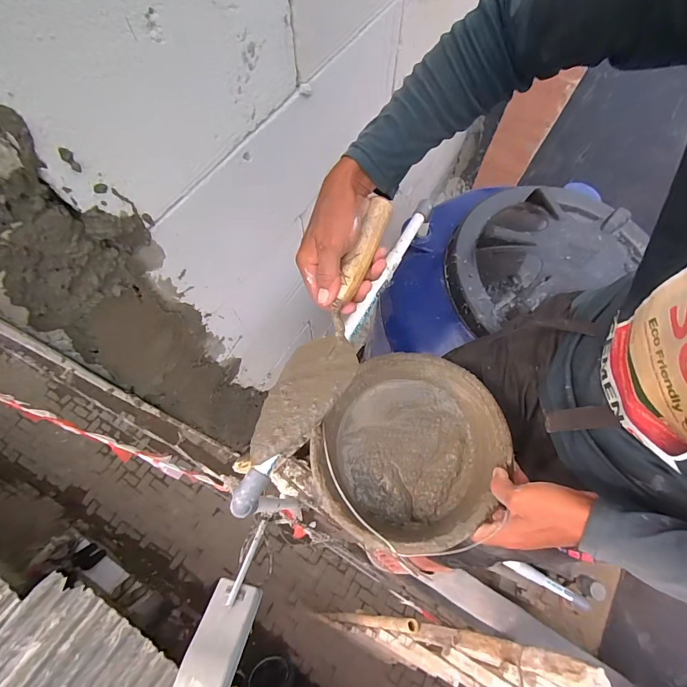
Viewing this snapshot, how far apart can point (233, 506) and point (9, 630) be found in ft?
6.426

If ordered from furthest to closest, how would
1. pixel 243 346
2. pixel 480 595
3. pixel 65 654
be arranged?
pixel 65 654 > pixel 480 595 > pixel 243 346

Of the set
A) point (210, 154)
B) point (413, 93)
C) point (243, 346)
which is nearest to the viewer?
point (413, 93)

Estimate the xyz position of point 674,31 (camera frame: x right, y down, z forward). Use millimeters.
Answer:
(199, -188, 222)

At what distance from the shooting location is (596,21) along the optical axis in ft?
0.832

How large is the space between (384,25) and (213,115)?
36.9 cm

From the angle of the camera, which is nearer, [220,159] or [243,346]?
[220,159]

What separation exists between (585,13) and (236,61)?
0.998ft

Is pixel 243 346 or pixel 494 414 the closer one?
pixel 494 414

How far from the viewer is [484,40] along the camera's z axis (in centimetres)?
33.6

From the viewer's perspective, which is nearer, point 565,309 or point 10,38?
point 10,38

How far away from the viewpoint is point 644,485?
0.400 meters

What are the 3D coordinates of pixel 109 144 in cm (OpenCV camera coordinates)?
(-19.5, -16.6, 30.9)

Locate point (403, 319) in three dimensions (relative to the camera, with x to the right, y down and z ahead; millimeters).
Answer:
(125, -51, 774)

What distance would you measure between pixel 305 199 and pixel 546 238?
0.452 metres

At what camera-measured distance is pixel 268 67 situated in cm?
41.5

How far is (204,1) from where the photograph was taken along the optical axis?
0.315 meters

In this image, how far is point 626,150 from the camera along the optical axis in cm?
129.6

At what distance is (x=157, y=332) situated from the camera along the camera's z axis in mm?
482

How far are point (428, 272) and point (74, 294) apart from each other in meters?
0.615

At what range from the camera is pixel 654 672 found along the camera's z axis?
1016 mm

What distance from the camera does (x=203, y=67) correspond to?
1.134ft

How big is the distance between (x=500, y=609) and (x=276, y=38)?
1.441 metres
